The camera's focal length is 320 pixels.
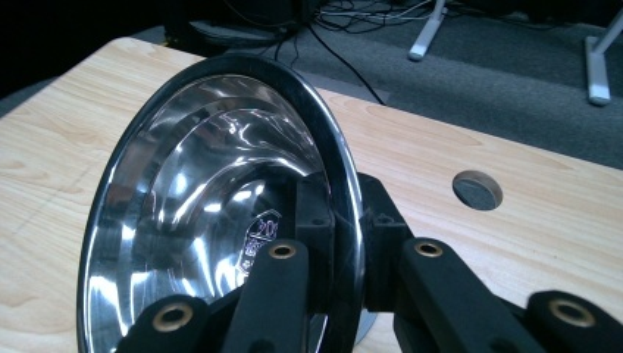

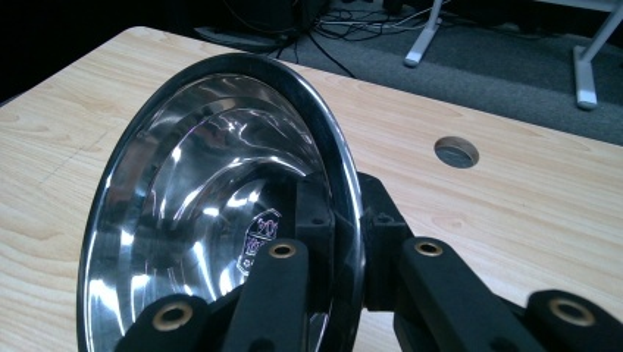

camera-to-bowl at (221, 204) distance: 16.6 centimetres
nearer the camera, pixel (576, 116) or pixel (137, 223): pixel (137, 223)
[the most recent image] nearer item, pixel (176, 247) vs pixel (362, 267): pixel (362, 267)
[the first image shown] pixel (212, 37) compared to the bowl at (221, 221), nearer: the bowl at (221, 221)
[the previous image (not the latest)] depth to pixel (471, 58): 154.8 centimetres
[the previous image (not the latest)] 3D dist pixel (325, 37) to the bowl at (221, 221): 168.1 centimetres
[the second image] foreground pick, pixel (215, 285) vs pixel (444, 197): pixel (215, 285)
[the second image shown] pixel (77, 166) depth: 34.8 centimetres
